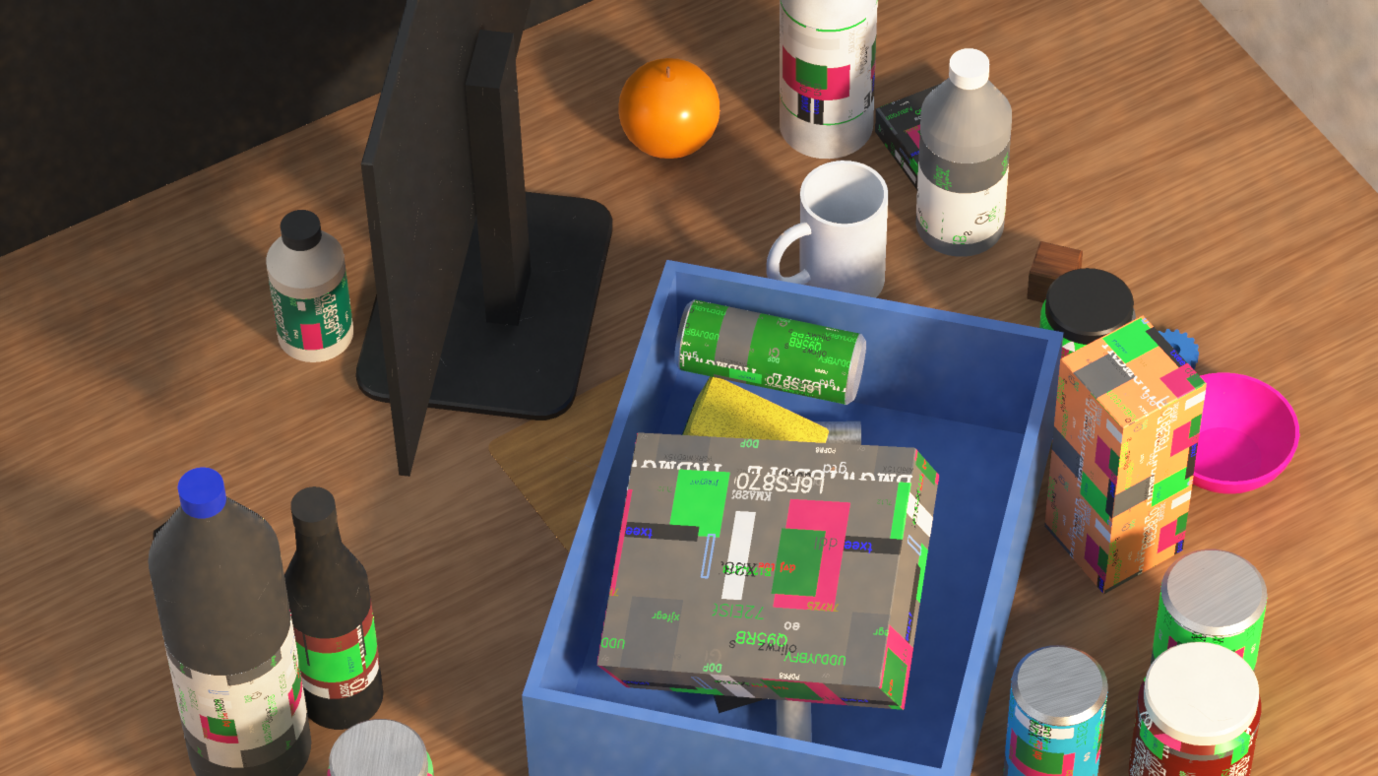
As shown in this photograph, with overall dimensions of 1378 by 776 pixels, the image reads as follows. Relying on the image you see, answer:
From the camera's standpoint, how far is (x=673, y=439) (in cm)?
276.1

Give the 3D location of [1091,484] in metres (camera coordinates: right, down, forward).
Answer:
(0.288, 0.069, 2.805)

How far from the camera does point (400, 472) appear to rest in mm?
2783

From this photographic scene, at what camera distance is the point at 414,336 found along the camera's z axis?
8.991 ft

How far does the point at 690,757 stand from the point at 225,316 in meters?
0.596

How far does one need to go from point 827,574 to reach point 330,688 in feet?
1.206

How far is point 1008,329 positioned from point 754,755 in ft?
1.330

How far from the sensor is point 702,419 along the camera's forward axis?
2.862m

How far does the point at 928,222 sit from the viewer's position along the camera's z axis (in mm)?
3061

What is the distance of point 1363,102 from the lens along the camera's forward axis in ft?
10.069

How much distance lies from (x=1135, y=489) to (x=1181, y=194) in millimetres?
401

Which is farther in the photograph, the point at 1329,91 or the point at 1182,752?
the point at 1329,91

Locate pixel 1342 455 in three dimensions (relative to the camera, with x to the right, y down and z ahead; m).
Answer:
(0.491, 0.051, 2.949)

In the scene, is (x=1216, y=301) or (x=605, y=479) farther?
(x=1216, y=301)

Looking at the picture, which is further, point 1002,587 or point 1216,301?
point 1216,301

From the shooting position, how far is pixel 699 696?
2819mm

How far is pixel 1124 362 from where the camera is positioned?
2751mm
